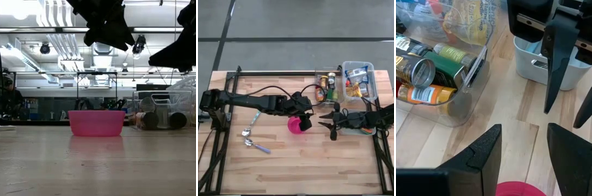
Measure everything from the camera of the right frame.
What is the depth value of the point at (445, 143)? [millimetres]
303 millimetres.
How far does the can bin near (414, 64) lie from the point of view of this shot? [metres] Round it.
0.26 metres.
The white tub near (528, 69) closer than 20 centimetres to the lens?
No.
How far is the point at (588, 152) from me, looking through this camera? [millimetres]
65 millimetres.
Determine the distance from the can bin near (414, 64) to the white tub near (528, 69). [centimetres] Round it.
19 centimetres.
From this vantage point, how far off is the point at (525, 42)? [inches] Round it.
15 inches.
